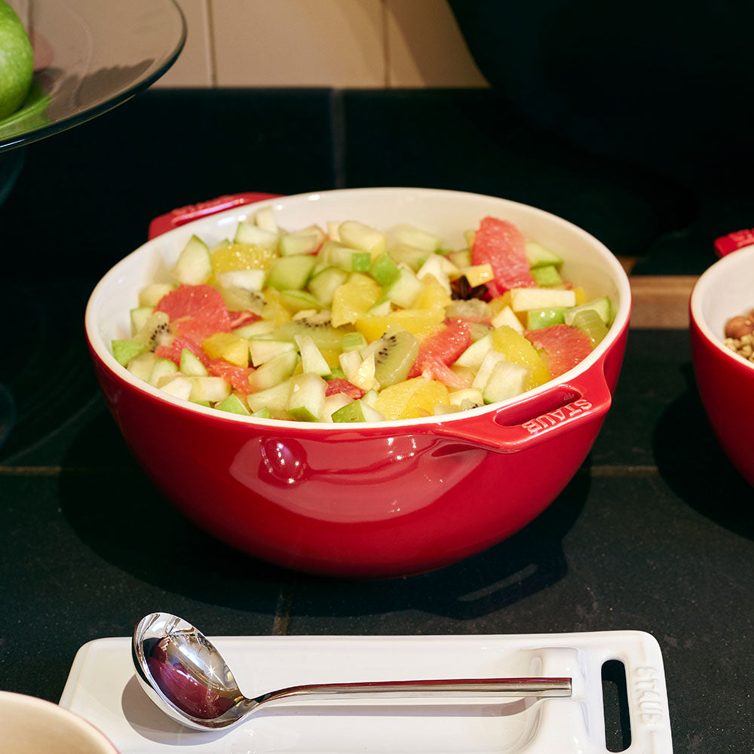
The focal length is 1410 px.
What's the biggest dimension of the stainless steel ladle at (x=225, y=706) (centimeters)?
About 17 centimeters.

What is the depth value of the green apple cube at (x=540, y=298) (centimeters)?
I'd estimate 69 centimeters.

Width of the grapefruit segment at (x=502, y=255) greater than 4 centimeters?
no

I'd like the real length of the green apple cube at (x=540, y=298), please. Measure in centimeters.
Best guess, 3 centimeters.

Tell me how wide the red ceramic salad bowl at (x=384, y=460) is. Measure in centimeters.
21 centimeters wide.

